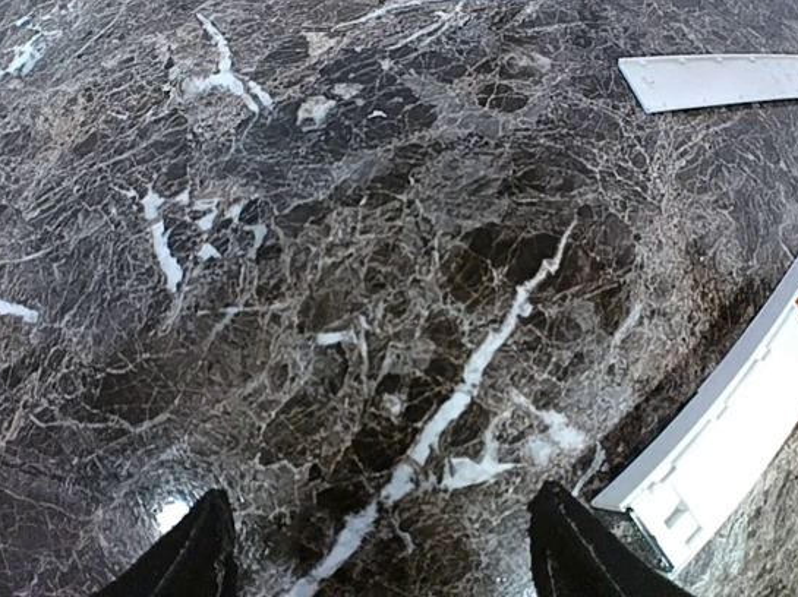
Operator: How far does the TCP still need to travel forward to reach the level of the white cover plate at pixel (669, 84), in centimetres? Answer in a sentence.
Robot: The forward offset of the white cover plate at pixel (669, 84) from the gripper's fingertips along the tool axis is 13.4 centimetres.
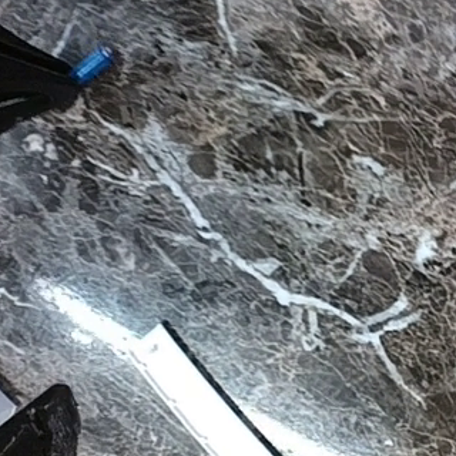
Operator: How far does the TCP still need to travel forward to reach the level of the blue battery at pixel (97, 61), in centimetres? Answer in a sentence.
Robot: The forward offset of the blue battery at pixel (97, 61) from the gripper's fingertips along the tool axis is 18.4 centimetres.
